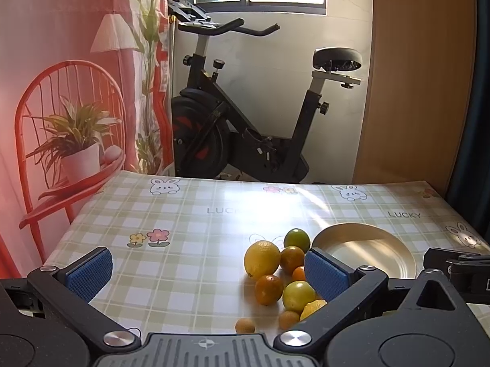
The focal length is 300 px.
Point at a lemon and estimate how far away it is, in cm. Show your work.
Position in the image: (261, 256)
Edge pixels: (244, 264), (280, 252)
Size in the image = √((280 − 244)² + (264 − 252)²) = 38 px
Physical size ≈ 5.6 cm
Depth = focal length × physical size ÷ size in the image = 300 × 5.6 ÷ 38 = 44.2 cm
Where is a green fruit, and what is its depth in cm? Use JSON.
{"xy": [296, 237], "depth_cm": 46.9}
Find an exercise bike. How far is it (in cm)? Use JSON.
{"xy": [205, 144], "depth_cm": 148.4}
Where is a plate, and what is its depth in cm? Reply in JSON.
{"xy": [354, 244], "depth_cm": 49.3}
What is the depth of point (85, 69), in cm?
73.0
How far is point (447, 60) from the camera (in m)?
0.550
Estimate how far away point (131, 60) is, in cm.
92.1
